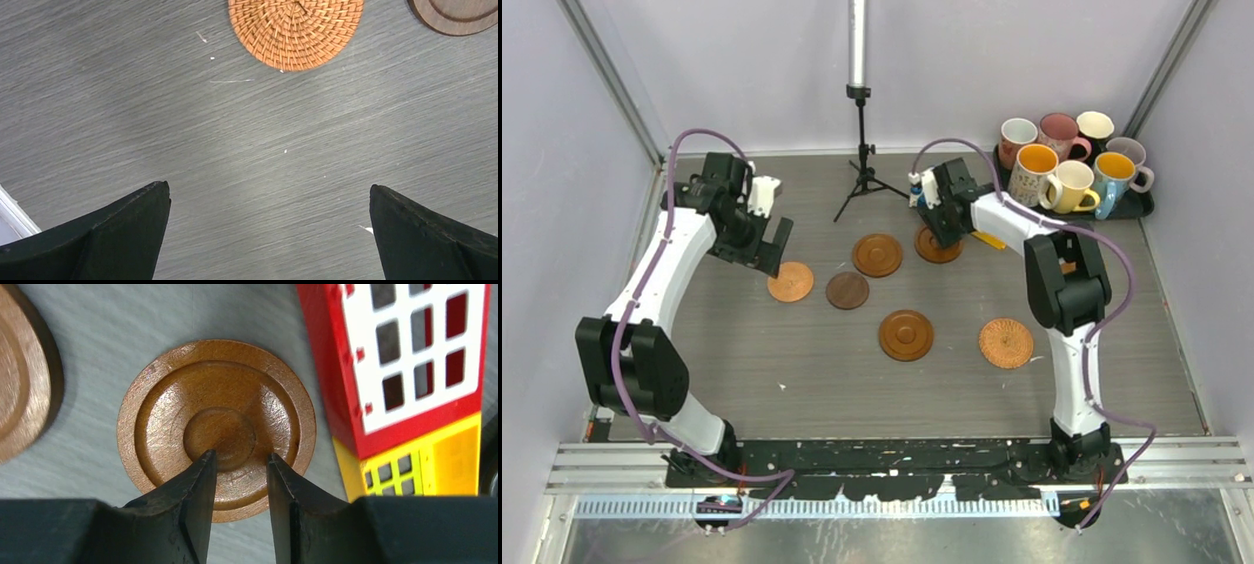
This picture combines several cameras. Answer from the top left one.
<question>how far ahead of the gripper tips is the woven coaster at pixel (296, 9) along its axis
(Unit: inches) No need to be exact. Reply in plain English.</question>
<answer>6 inches forward.</answer>
